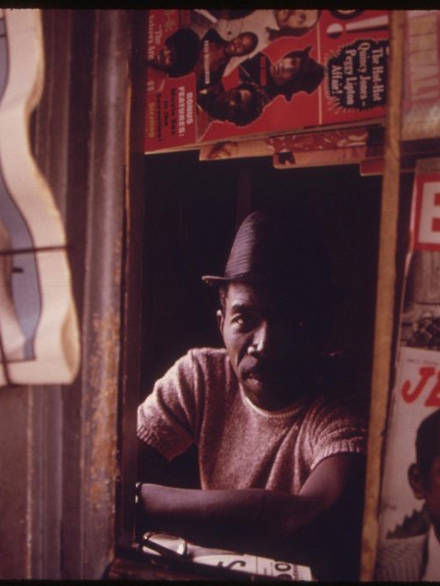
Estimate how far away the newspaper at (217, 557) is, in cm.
108.5
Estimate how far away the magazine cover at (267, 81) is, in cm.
114.1
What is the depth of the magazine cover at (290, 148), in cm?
121.3
